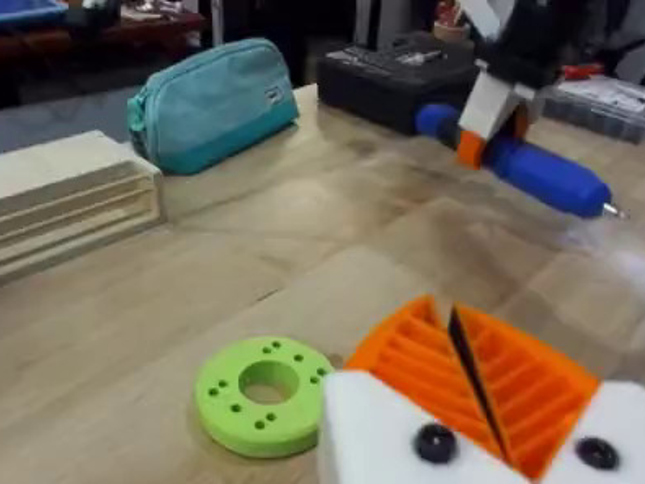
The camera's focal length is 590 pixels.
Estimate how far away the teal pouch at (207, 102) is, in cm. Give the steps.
Physical size ≈ 10.3 cm
Edges: (188, 60), (231, 153)
Apparent size = √((231 − 188)² + (153 − 60)²) = 102 px
Depth = focal length × physical size / apparent size = 590 × 10.3 / 102 = 59.6 cm
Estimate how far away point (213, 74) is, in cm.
62.8
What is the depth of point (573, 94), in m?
0.787
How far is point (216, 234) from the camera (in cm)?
53.4
